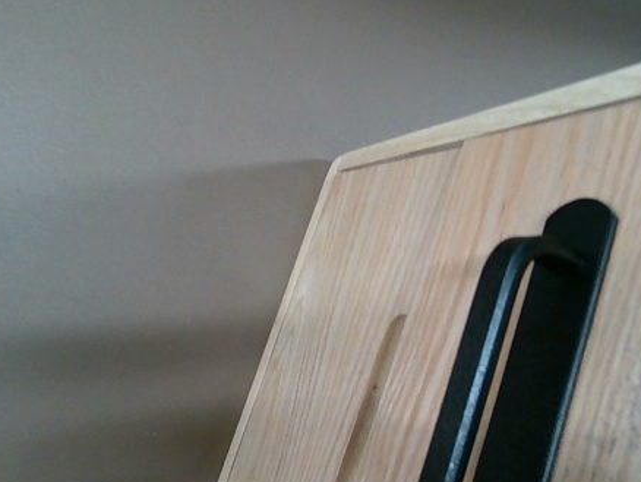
Figure out whether the panel located at (387, 265) or the point at (529, 460) is nearer the camera. Reply in plain English.
Of the point at (529, 460) and the panel located at (387, 265), the lower depth value goes to the point at (529, 460).
Please report the distance between the lens and the point at (572, 189). (in millimetres) Reply in plain English.
Measured from the camera, the point at (572, 189) is 201mm away.
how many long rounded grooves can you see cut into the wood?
there's one groove.
What's the 3D distance the black handle located at (489, 368) to the point at (529, 460)? (in millimetres) Reply in plain English.
Going straight from the black handle located at (489, 368) to the point at (529, 460) covers 32mm.
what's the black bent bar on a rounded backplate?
it's a handle.
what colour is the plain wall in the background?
the wall is grey.
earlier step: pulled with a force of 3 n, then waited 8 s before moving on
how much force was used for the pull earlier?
3 n
